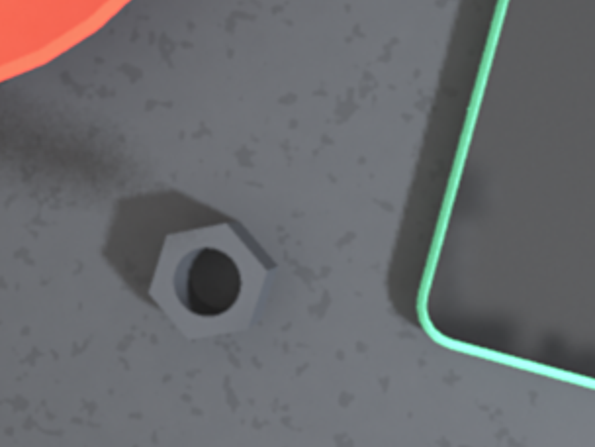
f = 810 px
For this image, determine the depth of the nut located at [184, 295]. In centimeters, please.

It's about 20.0 centimeters away.

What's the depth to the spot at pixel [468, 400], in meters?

Depth: 0.196 meters.

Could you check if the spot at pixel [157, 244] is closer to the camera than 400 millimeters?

Yes

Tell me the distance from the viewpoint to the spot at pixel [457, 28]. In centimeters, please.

I'd estimate 19.4 centimeters.

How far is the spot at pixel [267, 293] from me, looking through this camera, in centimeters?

Looks like 20.1 centimeters.

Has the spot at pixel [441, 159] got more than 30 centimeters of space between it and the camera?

No

